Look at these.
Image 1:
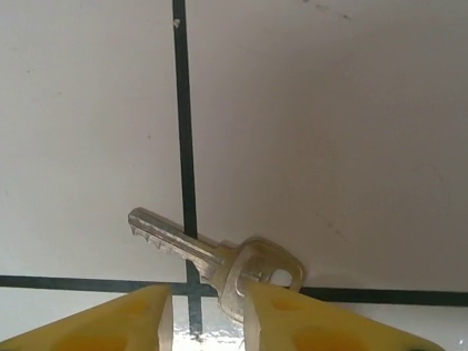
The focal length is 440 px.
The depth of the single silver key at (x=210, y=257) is 5 in.
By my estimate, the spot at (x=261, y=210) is 5 in from the camera.
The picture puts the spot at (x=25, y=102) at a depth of 5 in.
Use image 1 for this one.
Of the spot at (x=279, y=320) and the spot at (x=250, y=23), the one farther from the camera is the spot at (x=250, y=23).
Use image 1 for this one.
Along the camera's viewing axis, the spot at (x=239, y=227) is 5 in out.
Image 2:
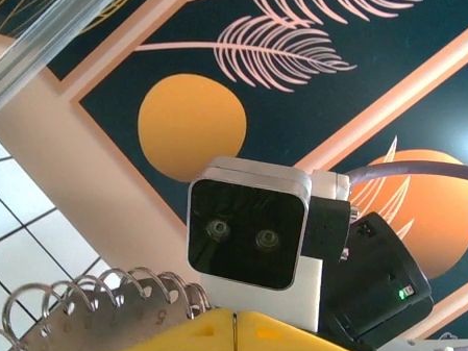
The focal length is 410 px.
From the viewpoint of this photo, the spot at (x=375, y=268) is 9 in away.
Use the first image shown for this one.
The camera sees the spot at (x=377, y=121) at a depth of 5 in.
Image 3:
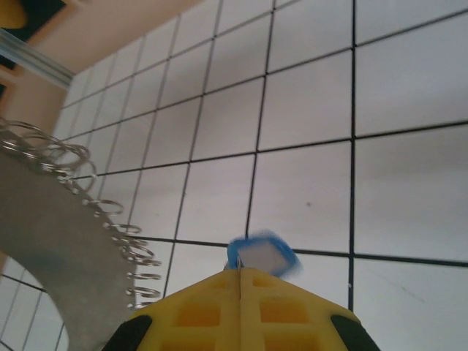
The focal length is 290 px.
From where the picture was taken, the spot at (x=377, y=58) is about 10 in away.
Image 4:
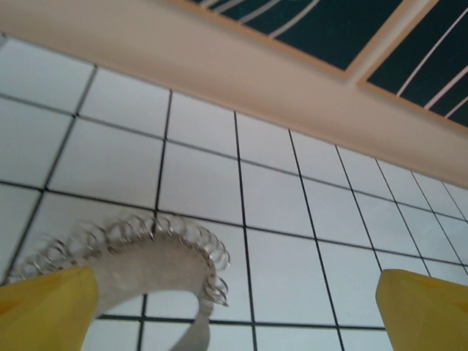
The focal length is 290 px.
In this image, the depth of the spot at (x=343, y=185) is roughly 18 in.
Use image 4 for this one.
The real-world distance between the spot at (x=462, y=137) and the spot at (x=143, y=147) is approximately 24 in.
